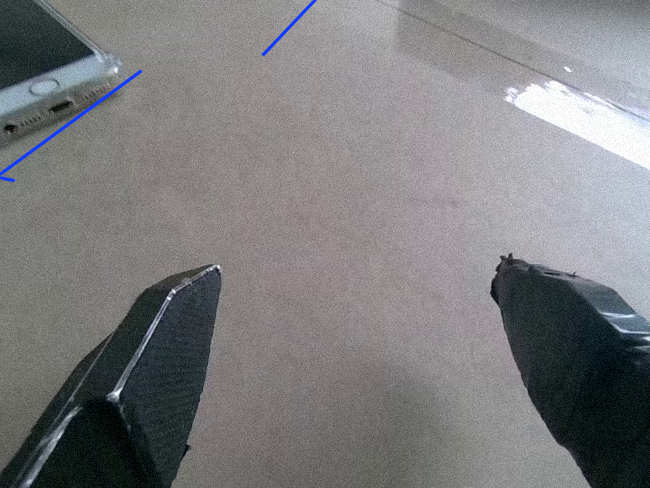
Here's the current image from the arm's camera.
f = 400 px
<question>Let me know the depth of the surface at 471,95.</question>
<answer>7.7 inches</answer>
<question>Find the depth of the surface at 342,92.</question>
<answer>7.5 inches</answer>
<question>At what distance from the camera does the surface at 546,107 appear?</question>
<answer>7.5 inches</answer>
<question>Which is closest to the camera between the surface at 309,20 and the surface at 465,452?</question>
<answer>the surface at 465,452</answer>
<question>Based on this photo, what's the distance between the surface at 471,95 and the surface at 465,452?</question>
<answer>6.4 inches</answer>
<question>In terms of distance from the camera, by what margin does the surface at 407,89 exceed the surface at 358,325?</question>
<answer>2.9 inches</answer>
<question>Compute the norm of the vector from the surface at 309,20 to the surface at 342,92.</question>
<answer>2.7 inches</answer>
